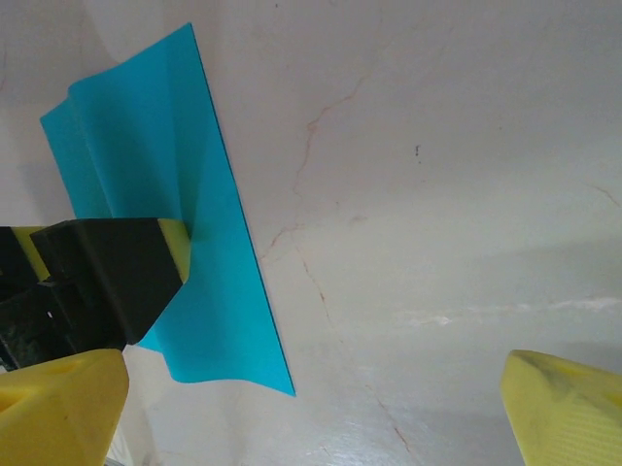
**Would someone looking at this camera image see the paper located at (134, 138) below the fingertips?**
No.

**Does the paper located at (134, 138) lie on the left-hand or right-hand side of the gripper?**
For the paper located at (134, 138), it's left.

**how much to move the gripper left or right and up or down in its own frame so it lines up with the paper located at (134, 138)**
Shift 103 millimetres left and 23 millimetres up.

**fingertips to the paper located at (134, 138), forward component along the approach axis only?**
Close to 150 millimetres.

